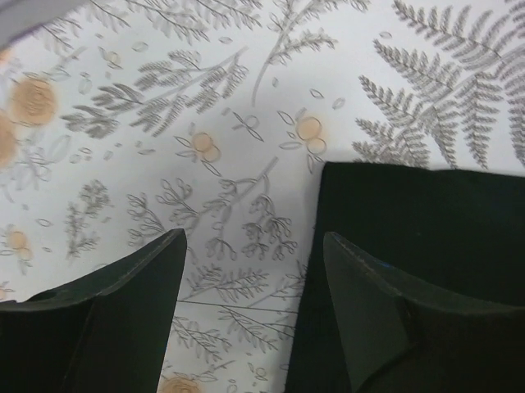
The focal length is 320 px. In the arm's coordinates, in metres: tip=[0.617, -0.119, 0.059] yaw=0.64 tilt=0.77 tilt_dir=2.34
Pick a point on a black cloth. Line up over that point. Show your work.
Black cloth: pixel (449, 227)
Where the gripper would land: (260, 225)
Gap right in the image: about 0.098 m
Gap up in the image: about 0.002 m
Image right, in the arm's axes = (cos(yaw), sin(yaw)) = (cos(0.64), sin(0.64)) = (0.802, 0.597)
Image up, in the arm's axes = (-sin(yaw), cos(yaw)) = (-0.597, 0.802)
Move = gap right * image right + gap up * image up = 0.098 * (0.802, 0.597) + 0.002 * (-0.597, 0.802) = (0.077, 0.060) m
Goal = tip + move = (0.617, -0.119) + (0.077, 0.060) = (0.694, -0.059) m
Length of the move = sqrt(0.077^2 + 0.060^2) = 0.098 m
Lined up to begin with (within 0.02 m)? 0.098 >= 0.02, so no
